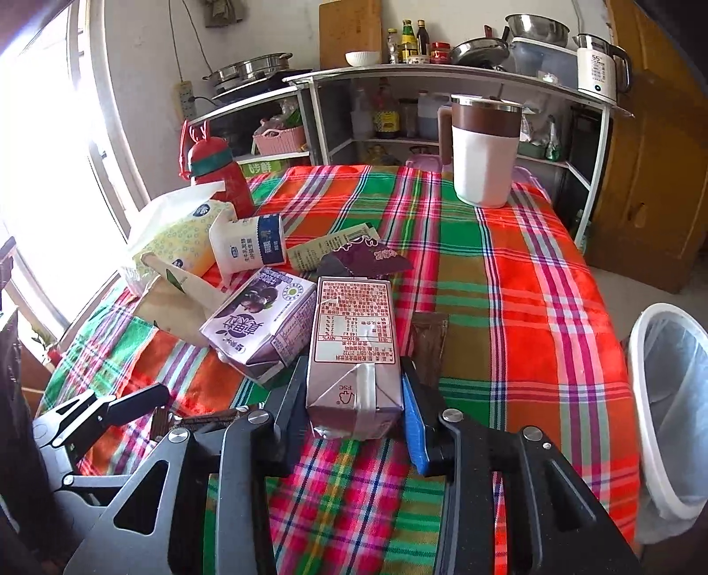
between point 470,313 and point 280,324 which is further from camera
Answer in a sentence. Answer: Between point 280,324 and point 470,313, the one that lies farther from the camera is point 470,313.
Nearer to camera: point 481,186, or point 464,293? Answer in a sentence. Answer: Comparing point 481,186 with point 464,293, the nearer to the camera is point 464,293.
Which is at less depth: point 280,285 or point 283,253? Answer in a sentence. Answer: Checking point 280,285 against point 283,253, the one with less depth is point 280,285.
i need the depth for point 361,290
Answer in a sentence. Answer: From where the picture was taken, point 361,290 is about 13.2 cm away.
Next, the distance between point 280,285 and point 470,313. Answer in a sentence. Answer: Going straight from point 280,285 to point 470,313 covers 13.3 cm.
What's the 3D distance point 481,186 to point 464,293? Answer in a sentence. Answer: As the crow flies, point 481,186 to point 464,293 is 16.1 cm.
